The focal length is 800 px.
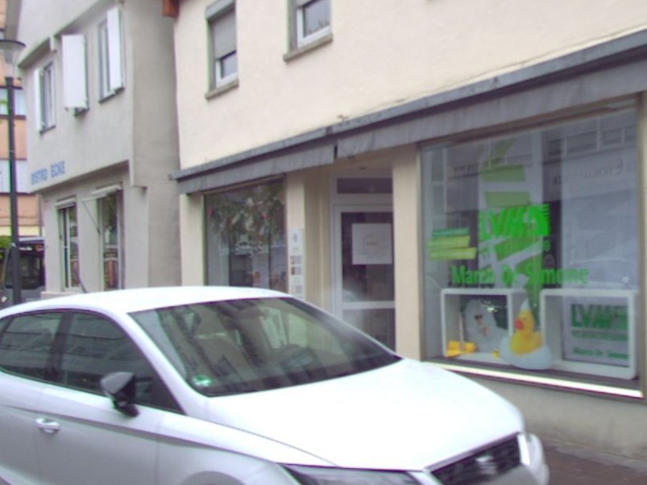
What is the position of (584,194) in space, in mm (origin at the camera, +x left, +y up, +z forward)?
(-2211, 396, 6622)

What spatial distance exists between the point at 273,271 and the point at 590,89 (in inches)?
333

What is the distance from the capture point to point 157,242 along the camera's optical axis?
46.8 ft

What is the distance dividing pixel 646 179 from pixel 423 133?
95.7 inches

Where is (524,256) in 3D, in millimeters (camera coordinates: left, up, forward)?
(-1852, -122, 7222)

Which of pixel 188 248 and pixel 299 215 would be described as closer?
pixel 299 215

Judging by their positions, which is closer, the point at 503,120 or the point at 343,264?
the point at 503,120

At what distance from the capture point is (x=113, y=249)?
1658 centimetres

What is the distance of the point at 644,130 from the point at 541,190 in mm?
1675

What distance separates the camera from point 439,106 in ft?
23.6

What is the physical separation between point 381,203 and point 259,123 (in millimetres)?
2120

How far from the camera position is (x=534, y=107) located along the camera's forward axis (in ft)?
20.1

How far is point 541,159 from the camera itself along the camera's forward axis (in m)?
7.05

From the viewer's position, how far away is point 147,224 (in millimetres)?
14236

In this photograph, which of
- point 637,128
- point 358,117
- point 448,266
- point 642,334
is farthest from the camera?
point 358,117

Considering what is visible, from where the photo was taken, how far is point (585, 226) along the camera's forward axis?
6.60 m

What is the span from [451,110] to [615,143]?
1469 millimetres

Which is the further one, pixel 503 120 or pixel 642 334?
pixel 503 120

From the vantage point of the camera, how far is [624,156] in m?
6.22

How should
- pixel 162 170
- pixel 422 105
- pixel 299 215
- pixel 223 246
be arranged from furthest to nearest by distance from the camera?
pixel 162 170
pixel 223 246
pixel 299 215
pixel 422 105

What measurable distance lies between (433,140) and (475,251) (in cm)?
116

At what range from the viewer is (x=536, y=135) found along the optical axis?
278 inches

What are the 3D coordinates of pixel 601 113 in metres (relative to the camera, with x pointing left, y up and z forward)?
(-2.22, 1.00, 6.25)
